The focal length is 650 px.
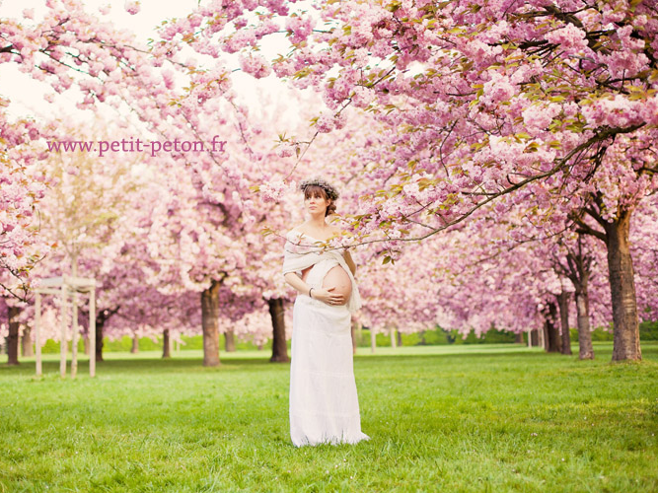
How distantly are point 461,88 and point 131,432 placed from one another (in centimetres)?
485

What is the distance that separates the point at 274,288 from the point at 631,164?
16.3 meters

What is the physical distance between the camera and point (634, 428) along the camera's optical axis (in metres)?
6.11

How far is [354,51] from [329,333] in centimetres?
246

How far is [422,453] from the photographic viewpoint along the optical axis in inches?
203

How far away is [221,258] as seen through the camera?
22797 millimetres

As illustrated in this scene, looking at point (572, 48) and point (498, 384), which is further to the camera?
point (498, 384)

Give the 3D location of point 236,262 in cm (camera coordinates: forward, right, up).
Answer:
(2329, -332, -58)

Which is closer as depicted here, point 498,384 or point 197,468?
point 197,468

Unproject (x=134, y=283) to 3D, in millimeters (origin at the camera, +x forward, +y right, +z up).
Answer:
(27417, -8207, -1562)

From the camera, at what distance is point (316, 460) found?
5.01 metres

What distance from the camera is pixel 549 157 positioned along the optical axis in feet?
13.7

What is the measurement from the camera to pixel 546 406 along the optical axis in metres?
8.07

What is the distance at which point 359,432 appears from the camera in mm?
5889

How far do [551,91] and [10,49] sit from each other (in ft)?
22.2

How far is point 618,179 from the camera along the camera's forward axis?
36.9ft

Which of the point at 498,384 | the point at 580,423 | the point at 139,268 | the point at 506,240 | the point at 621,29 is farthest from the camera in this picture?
the point at 139,268

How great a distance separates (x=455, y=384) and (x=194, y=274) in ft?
42.0

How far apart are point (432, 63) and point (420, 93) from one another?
2.81 ft

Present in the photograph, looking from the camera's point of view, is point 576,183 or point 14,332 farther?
point 14,332

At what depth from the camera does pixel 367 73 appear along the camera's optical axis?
19.5ft

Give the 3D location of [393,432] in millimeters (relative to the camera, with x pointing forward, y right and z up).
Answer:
(6228, 613, -1778)

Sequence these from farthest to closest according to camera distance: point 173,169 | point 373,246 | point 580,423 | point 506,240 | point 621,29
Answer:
point 173,169
point 373,246
point 506,240
point 580,423
point 621,29
